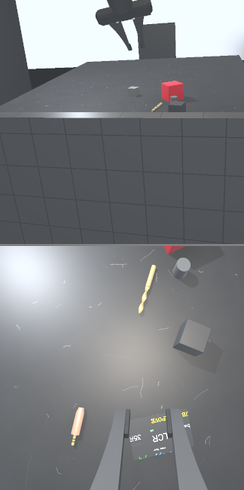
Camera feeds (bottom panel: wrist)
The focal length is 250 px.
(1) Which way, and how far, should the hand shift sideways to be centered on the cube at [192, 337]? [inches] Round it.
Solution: 2 to the right
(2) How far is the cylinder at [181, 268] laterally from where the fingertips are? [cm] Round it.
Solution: 5 to the right
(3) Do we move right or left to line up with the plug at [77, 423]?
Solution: left
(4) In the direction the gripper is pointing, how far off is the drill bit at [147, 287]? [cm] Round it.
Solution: 25
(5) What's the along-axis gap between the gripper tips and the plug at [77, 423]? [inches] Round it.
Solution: 4
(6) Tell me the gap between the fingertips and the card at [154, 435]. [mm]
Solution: 201
